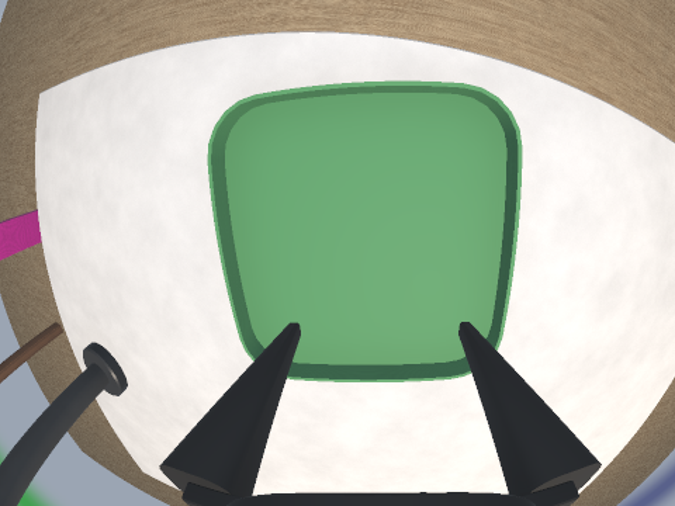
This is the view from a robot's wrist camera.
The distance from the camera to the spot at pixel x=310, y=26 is 33.8 inches.
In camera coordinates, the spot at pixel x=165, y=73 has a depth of 8.0 inches.
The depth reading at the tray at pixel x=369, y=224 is 8.5 inches.
